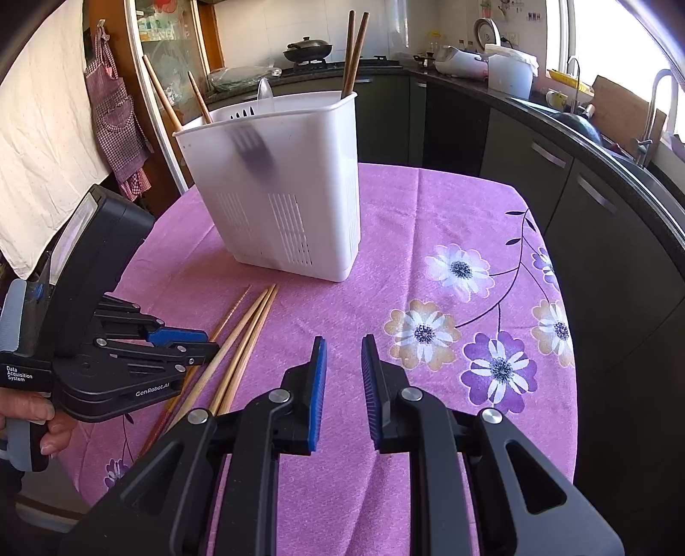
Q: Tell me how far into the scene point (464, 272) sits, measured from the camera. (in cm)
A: 24.1 cm
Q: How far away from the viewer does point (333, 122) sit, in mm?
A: 132 mm
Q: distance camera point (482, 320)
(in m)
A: 0.206 m
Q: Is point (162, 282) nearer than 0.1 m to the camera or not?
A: no
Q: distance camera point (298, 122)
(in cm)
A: 13.0 cm
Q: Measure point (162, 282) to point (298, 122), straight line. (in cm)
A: 26.1 cm
